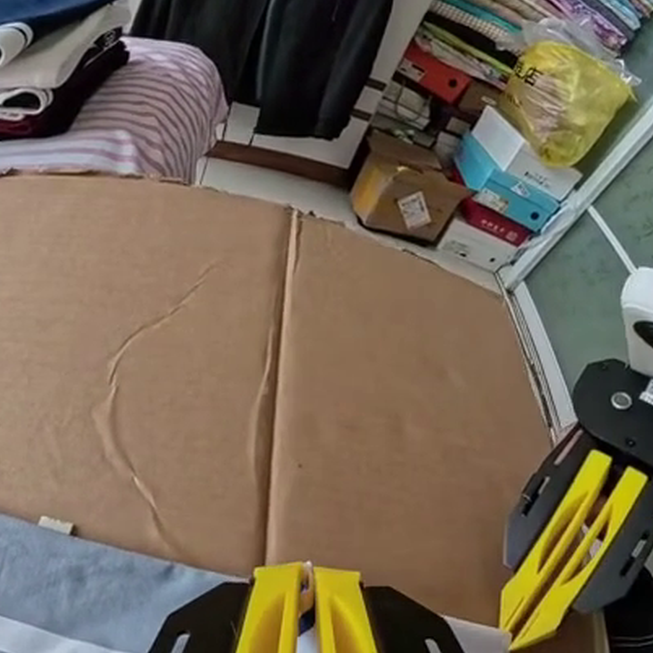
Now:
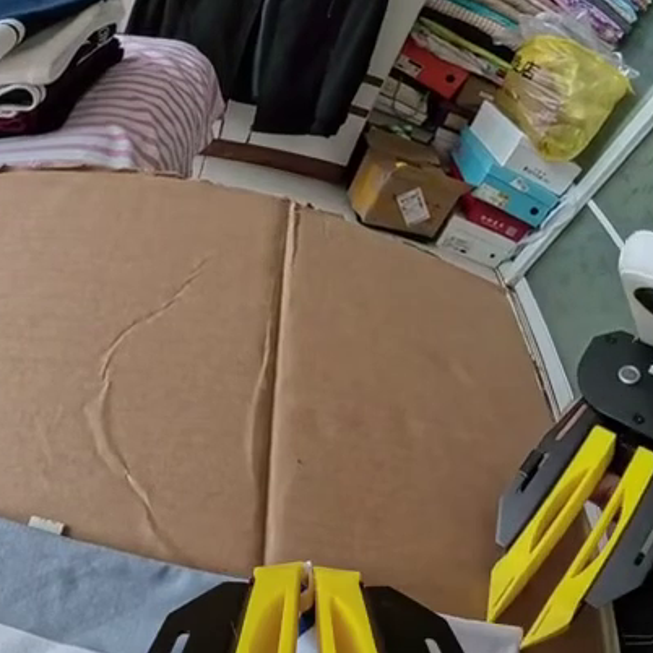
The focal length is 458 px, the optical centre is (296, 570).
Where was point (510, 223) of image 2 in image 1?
[511, 227]
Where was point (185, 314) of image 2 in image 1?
[191, 320]
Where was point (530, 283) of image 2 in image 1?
[529, 287]
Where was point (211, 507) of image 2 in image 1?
[215, 509]
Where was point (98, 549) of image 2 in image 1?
[105, 549]
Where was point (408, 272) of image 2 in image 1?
[408, 278]
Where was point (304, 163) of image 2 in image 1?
[306, 165]
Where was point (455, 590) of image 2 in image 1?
[453, 591]
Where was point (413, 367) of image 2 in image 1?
[411, 375]
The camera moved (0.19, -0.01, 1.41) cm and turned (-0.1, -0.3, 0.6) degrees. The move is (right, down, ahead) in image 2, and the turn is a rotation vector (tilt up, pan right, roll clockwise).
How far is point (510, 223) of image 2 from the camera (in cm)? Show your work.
In image 1: (511, 227)
Lens distortion: too large to triangulate
Depth ~ 191.1 cm
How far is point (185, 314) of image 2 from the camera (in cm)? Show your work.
In image 1: (191, 320)
Lens distortion: too large to triangulate
Depth ~ 38.8 cm
